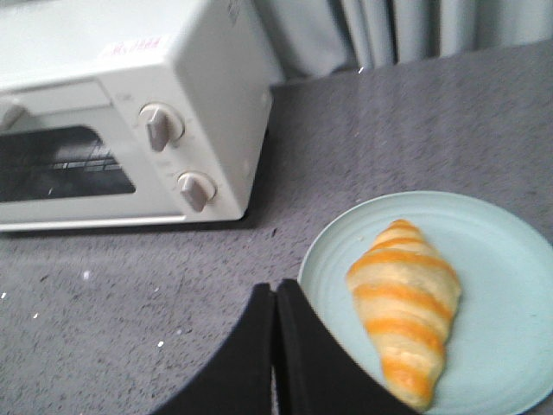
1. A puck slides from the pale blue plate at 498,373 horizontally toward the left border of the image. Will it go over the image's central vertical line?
Yes.
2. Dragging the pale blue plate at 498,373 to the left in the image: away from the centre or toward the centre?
Toward the centre.
